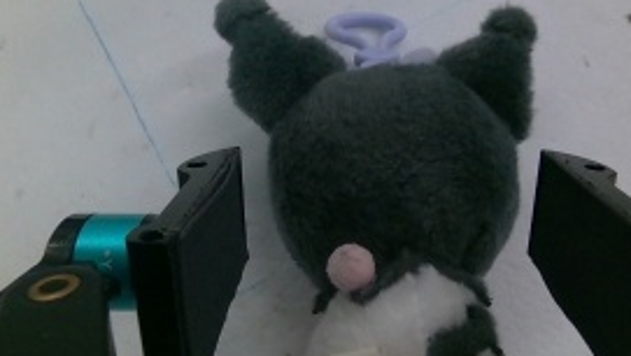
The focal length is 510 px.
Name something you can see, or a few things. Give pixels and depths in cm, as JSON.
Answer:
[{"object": "plush toy", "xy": [394, 171], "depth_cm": 10.6}]

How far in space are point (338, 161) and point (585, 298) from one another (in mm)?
54

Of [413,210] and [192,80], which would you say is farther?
[192,80]

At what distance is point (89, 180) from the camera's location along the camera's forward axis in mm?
168

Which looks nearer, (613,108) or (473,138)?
(473,138)

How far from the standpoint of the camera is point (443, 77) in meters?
0.119

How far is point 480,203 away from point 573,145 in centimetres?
7.2

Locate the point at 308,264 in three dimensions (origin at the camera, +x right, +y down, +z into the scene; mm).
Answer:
(-1, 19, 113)

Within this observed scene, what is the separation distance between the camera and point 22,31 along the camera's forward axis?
18.9cm

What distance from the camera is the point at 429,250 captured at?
0.344 feet

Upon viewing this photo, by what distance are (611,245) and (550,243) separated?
0.020 meters

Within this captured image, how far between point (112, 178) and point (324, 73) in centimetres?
8.4

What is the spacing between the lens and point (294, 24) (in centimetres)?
18.2

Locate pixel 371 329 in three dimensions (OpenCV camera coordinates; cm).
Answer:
(1.1, 2.8, 9.6)

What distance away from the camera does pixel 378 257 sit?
10.4 cm

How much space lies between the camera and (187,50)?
181mm

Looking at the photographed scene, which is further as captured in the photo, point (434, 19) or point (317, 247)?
point (434, 19)

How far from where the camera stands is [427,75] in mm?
119
